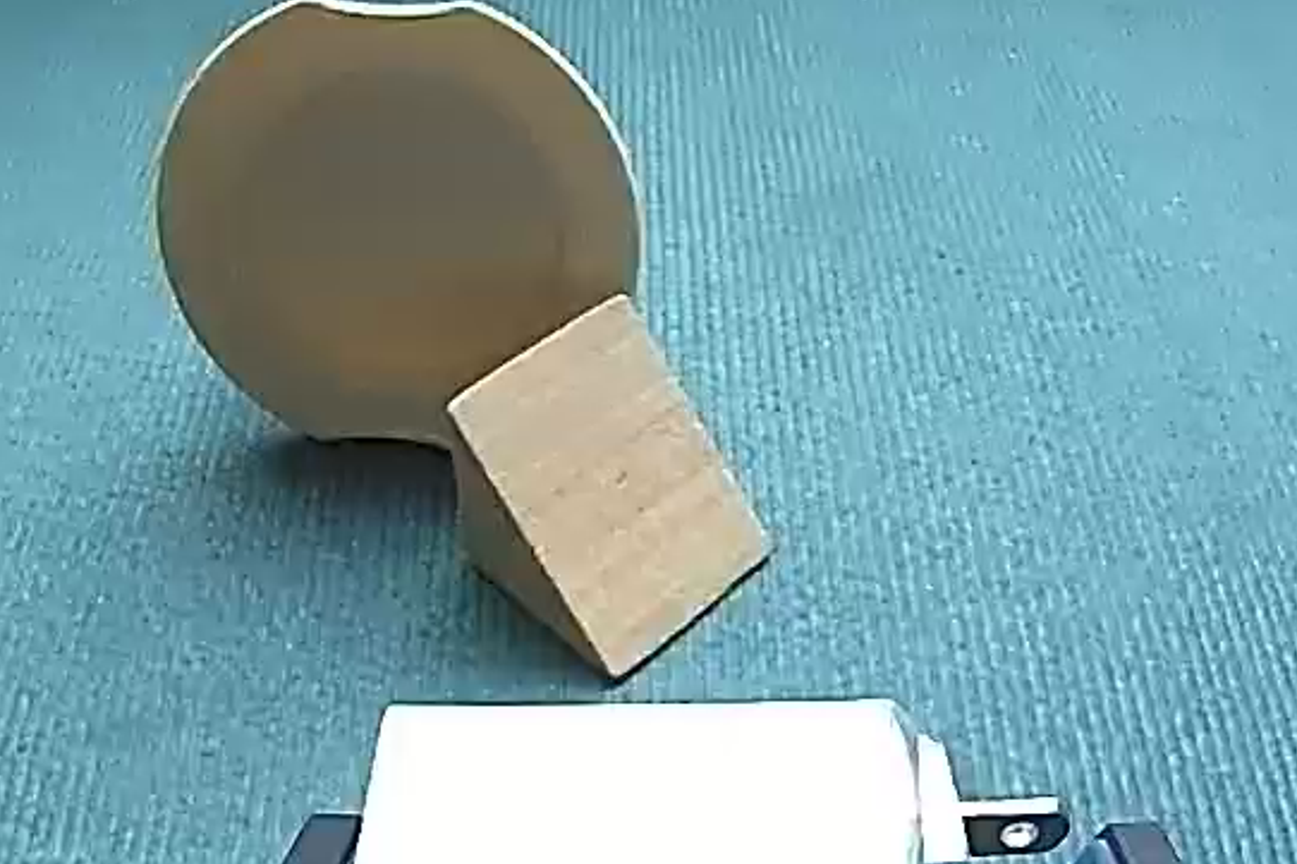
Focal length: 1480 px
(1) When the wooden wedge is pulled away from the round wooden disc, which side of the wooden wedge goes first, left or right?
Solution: right
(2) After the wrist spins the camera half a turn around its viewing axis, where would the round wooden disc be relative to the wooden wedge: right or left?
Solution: right
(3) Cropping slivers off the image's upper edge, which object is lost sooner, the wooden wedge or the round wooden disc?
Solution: the round wooden disc
